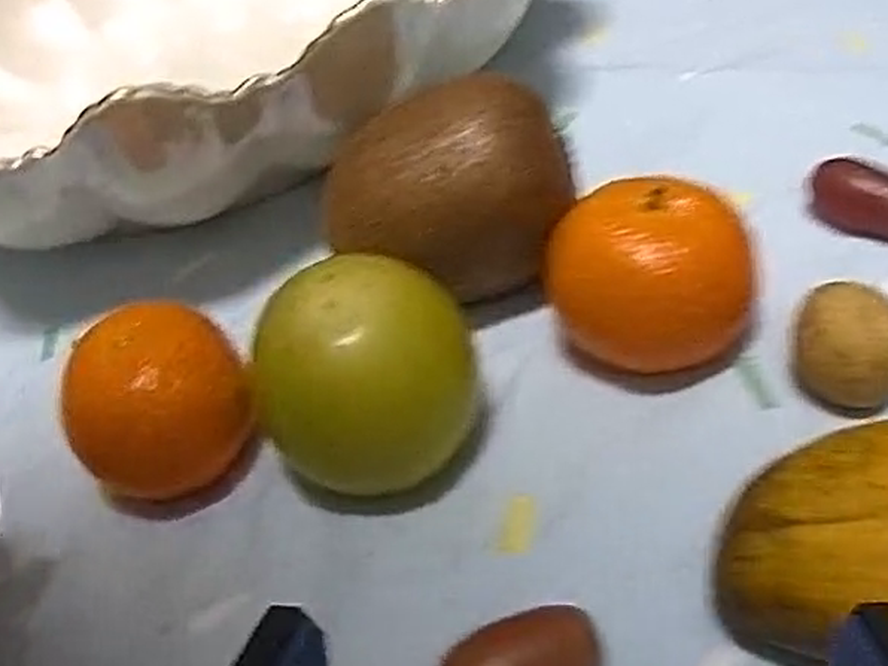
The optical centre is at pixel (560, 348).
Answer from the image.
<question>in camera coordinates (x right, y down, z forward), what is the position of the kiwi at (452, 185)? use inches.</question>
<answer>(-1.1, -1.7, 7.9)</answer>
<question>What is the 3D position of the green apple relative to the camera, given as x, y, z in inches with axes x right, y down, z forward?</question>
<answer>(-1.6, -0.1, 6.6)</answer>
